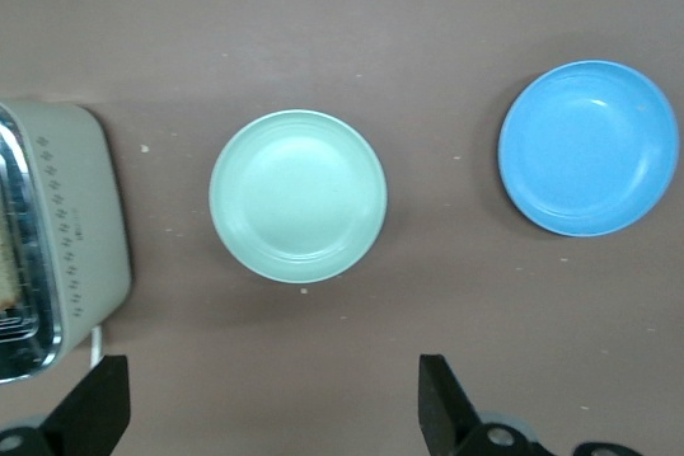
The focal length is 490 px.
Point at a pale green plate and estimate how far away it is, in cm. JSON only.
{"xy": [296, 194], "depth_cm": 57.8}
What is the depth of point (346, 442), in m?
0.62
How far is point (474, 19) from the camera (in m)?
0.56
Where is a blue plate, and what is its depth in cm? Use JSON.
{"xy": [590, 150], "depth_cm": 56.3}
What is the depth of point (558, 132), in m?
0.56
